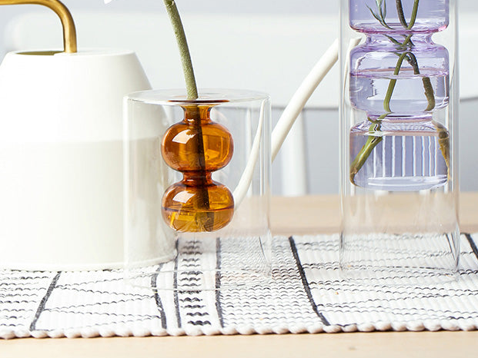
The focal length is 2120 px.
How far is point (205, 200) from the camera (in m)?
1.222
